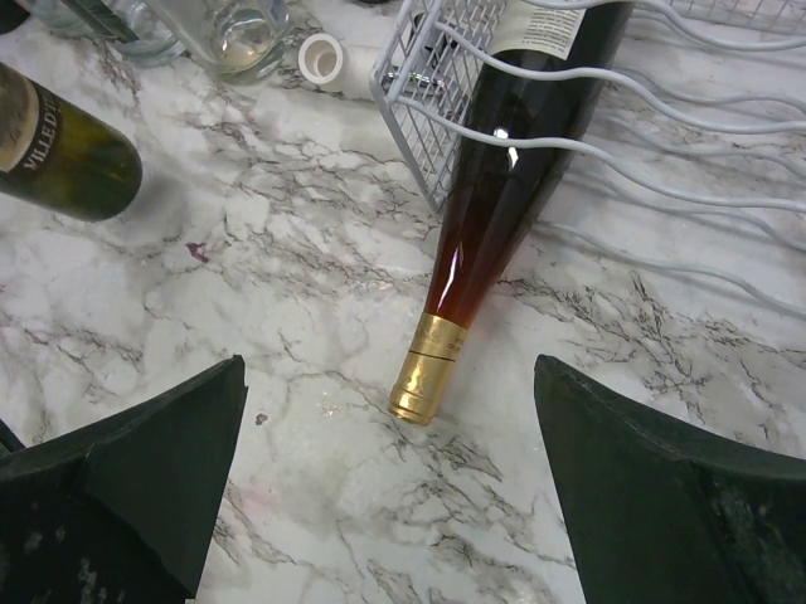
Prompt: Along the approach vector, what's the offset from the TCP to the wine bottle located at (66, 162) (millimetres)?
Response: 190 millimetres from the fingertips.

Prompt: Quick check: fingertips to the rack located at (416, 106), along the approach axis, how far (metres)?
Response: Approximately 0.144 metres.

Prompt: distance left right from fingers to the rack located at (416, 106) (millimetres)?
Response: Roughly 11 millimetres right.

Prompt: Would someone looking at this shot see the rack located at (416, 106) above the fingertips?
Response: Yes.

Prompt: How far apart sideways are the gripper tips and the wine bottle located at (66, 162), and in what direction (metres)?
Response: 0.210 metres left, more or less.

